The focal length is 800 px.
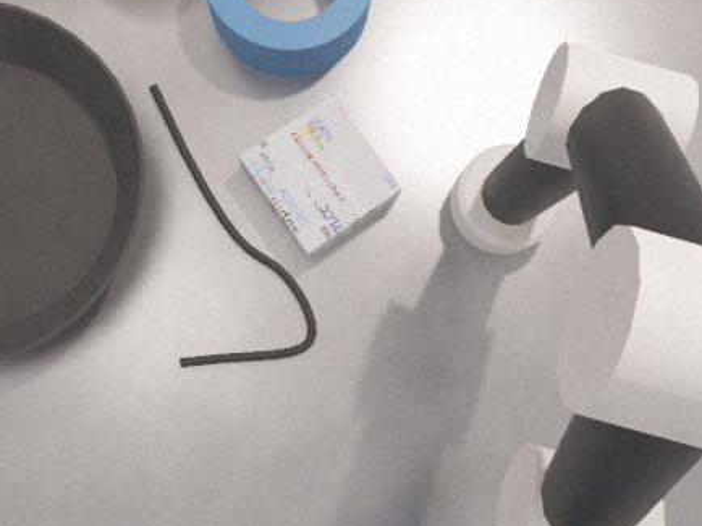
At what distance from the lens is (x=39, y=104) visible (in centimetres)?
54.9

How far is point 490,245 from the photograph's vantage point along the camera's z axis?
533mm

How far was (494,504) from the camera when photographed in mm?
538

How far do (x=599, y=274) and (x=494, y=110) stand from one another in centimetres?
36.3

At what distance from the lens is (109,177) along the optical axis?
1.790 feet

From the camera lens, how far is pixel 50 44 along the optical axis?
52.8 cm

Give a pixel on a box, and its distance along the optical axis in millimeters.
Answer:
[319,177], 530 millimeters

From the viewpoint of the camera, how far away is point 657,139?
29.7cm

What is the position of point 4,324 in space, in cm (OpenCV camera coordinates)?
(-23.0, 4.1, 52.8)

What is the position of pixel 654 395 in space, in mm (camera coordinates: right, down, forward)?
(77, 34, 203)

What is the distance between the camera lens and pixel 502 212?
1.664 feet

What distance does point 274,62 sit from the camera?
544 mm
